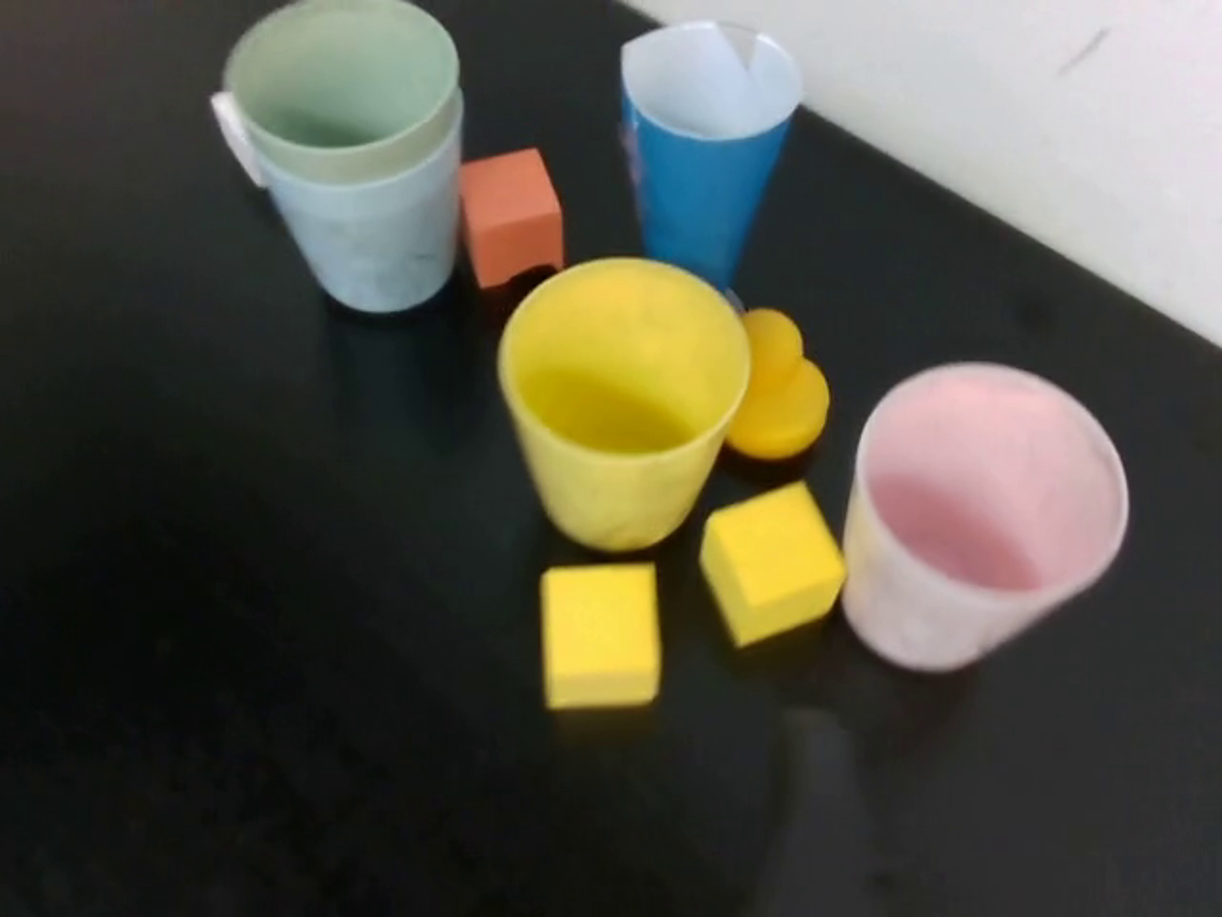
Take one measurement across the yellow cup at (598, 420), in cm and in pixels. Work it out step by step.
Real size ≈ 10.7 cm
Opposite edges: (554, 522), (667, 265)
Apparent size = √((667 - 554)² + (522 - 265)²) = 281 px
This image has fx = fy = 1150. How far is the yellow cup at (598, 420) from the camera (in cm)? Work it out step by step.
Depth = focal length · real size / apparent size = 1150 · 10.7 / 281 = 43.8 cm
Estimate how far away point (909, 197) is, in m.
0.547
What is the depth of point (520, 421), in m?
0.379
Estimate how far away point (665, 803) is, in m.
0.395
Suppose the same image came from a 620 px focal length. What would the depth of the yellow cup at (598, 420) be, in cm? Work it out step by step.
Depth = focal length · real size / apparent size = 620 · 10.7 / 281 = 23.6 cm
